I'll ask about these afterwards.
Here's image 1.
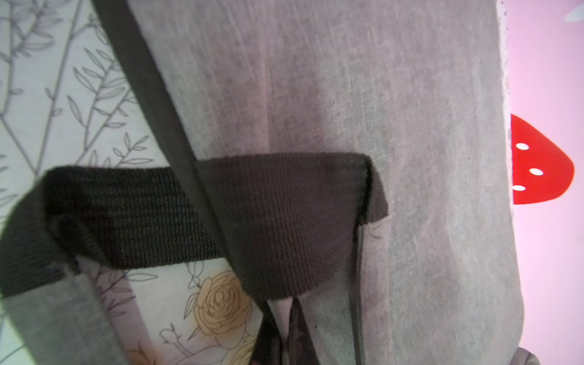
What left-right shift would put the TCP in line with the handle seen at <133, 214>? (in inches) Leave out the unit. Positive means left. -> 2.1
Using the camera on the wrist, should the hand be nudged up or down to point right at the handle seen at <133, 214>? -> up
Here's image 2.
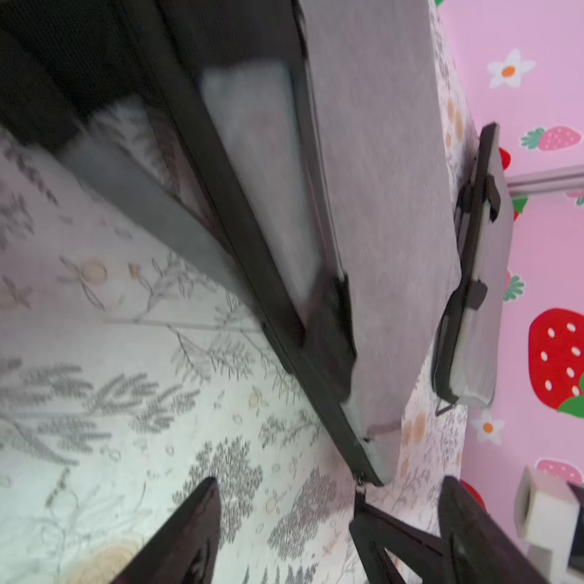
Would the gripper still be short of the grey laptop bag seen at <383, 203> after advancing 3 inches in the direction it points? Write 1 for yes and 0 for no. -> 1
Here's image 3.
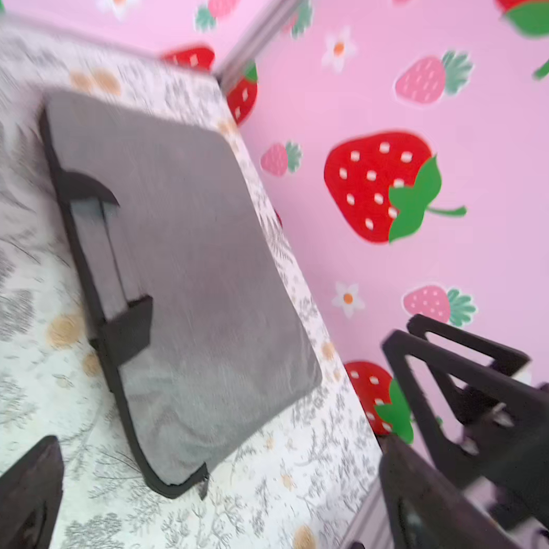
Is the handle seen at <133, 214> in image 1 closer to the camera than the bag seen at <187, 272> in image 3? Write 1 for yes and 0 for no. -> 1
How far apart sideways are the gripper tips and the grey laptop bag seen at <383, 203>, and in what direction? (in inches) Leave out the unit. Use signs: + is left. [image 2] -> -1.4
